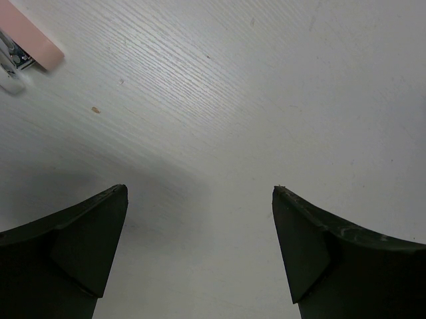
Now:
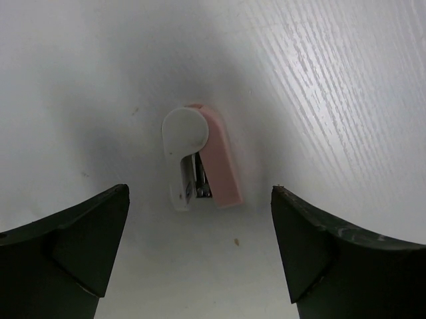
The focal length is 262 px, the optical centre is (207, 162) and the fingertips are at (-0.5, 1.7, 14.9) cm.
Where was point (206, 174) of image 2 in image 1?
[10, 36]
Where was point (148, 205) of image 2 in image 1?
out of view
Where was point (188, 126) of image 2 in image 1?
out of view
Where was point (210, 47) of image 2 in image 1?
out of view
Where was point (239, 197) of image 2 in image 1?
[58, 46]
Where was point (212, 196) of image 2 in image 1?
[30, 55]
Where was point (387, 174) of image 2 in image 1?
out of view
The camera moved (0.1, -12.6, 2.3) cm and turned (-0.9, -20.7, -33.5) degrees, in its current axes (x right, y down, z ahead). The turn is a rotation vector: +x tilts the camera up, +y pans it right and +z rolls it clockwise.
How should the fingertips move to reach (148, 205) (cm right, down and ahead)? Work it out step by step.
Match in image 1: out of view, so can't triangulate
Depth by eye ≈ 19.1 cm
Right of the camera = (x - centre x) × depth / focal length = (148 - 207) × 19.1 / 262 = -4.3 cm
Down from the camera = (y - centre y) × depth / focal length = (205 - 162) × 19.1 / 262 = 3.1 cm
Offset = (right, down, depth) - fingertips = (-4.3, 3.1, 19.1) - (-0.5, 1.7, 14.9) = (-3.8, 1.4, 4.2) cm
Would closing now pinch that exact spot? no
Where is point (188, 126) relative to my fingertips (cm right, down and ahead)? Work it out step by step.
Match in image 1: out of view, so can't triangulate
Depth by eye ≈ 14.3 cm
Right of the camera = (x - centre x) × depth / focal length = (188 - 207) × 14.3 / 262 = -1.0 cm
Down from the camera = (y - centre y) × depth / focal length = (126 - 162) × 14.3 / 262 = -2.0 cm
Offset = (right, down, depth) - fingertips = (-1.0, -2.0, 14.3) - (-0.5, 1.7, 14.9) = (-0.5, -3.7, -0.6) cm
Would closing now pinch that exact spot? no
